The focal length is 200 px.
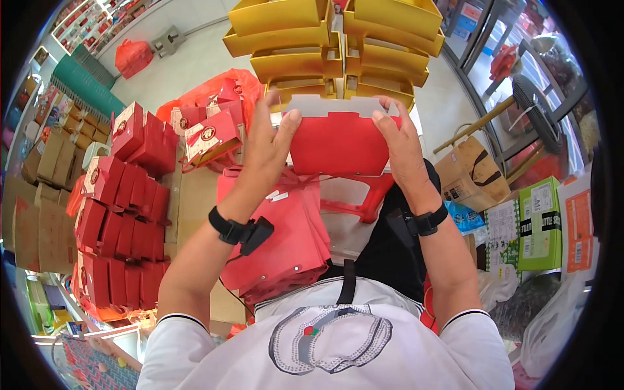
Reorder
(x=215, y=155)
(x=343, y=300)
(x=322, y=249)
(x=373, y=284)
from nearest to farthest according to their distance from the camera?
(x=343, y=300) < (x=373, y=284) < (x=322, y=249) < (x=215, y=155)

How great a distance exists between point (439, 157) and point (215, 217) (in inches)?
41.84

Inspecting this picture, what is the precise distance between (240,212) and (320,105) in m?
0.191

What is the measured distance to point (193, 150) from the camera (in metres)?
0.548

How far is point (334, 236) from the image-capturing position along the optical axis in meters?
0.863

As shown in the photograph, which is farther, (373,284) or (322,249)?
(322,249)

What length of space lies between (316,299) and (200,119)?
2.553 ft

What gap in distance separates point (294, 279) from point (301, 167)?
0.228 meters

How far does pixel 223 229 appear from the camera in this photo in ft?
0.886

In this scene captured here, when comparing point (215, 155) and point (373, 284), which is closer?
point (373, 284)

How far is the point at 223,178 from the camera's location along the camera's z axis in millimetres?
428

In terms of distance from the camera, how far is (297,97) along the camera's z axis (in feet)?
0.927

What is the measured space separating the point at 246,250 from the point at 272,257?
0.087 meters

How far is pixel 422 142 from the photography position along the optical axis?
88.4cm

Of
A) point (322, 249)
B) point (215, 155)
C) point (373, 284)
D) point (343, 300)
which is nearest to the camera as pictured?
point (343, 300)

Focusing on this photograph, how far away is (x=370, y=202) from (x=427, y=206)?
0.380 m

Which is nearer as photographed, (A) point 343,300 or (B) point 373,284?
(A) point 343,300

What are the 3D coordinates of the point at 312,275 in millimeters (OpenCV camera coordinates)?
(27, 171, 391)

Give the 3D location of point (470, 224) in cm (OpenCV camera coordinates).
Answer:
(65.7, 11.9, 55.4)

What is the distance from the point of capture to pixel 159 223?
0.579 meters

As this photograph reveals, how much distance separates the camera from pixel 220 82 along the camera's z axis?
0.804m

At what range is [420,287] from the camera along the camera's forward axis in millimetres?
386

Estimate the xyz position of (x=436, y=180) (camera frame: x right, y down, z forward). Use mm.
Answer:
(377, -37, 458)
